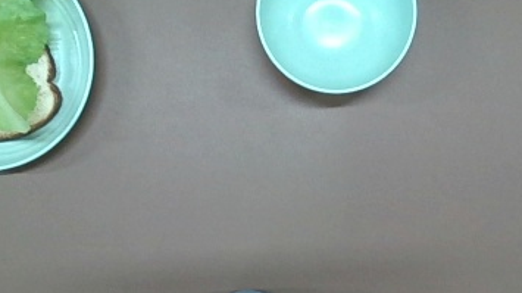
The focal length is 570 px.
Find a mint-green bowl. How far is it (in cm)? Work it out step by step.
Pixel: (337, 5)
Edges: (256, 12), (415, 12)
Apparent size = 415 - 256 = 159 px
Real size ~ 13.5 cm
Distance from the camera = focal length * real size / apparent size = 570 * 13.5 / 159 = 48.4 cm
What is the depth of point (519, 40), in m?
0.532
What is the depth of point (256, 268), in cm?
54.0
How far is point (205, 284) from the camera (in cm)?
53.9
